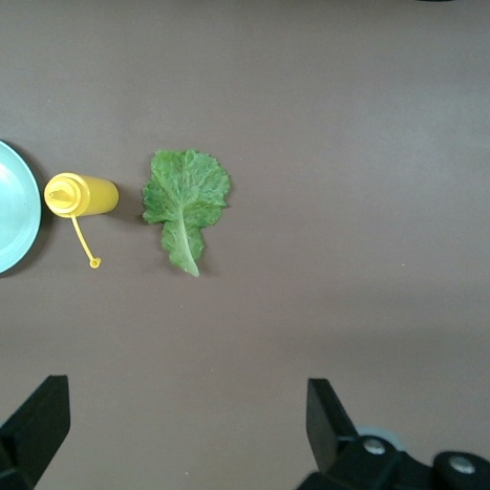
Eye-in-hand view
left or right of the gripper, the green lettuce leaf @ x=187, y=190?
Left
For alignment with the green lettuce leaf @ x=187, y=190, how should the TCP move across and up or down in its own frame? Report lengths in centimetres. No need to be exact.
3 cm to the left, 8 cm up
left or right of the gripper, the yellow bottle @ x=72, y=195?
Left
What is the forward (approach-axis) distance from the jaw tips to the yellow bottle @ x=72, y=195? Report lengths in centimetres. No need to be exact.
26 cm
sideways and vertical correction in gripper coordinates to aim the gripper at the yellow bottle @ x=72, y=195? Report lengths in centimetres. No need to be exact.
14 cm to the left, 8 cm up
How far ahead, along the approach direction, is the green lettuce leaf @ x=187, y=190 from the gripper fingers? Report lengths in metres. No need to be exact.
0.40 m
